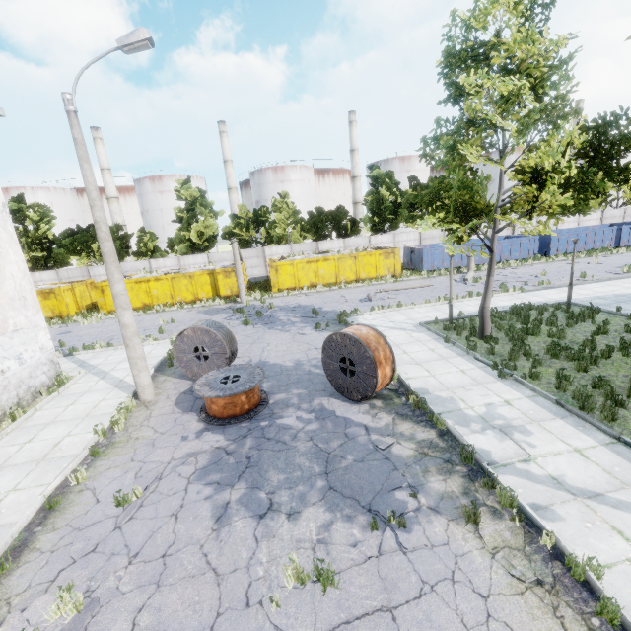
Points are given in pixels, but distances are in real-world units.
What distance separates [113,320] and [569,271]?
34061 mm

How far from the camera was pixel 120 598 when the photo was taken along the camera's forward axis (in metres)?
4.60

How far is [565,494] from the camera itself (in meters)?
5.52

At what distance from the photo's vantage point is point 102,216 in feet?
29.6

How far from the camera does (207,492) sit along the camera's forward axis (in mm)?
6387

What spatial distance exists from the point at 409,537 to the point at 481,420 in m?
3.86

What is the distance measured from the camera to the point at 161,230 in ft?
193

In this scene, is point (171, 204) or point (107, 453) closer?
point (107, 453)

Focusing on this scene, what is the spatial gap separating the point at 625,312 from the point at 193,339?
18.4m

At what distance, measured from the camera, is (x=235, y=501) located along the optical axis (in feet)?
20.0

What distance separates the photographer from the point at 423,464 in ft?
21.4

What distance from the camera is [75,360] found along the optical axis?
603 inches

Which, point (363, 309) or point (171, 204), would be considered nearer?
point (363, 309)

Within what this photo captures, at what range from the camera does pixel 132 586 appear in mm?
4758

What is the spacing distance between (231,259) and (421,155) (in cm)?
2500

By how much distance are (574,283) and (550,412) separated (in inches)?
663

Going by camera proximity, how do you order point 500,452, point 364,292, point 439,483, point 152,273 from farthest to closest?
1. point 152,273
2. point 364,292
3. point 500,452
4. point 439,483

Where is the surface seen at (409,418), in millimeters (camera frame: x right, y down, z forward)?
(2415, 2643, 8094)

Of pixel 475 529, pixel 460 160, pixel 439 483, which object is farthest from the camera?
pixel 460 160

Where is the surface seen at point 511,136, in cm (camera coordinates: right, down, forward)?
(605, -553, 975)

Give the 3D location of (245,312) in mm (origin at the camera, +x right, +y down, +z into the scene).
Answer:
(-4720, -234, 21422)

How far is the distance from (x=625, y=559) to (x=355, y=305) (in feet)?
54.2

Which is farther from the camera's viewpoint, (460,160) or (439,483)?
(460,160)
